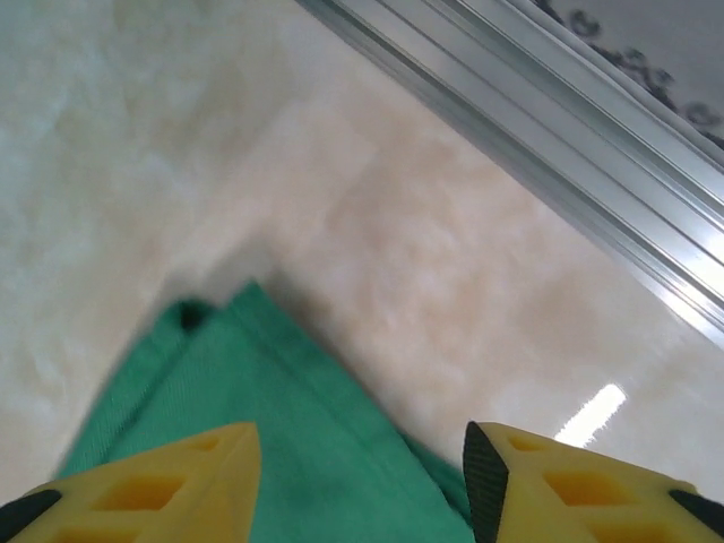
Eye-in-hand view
[request] Say the move that gets the fingers lined up with the cloth at [343, 477]. [millimetres]
[reply] 8 to the left and 70 down
[request] From the fingertips, how far forward (along the gripper axis) is the cloth at [343, 477]? [millimetres] Just the number.
[reply] 50
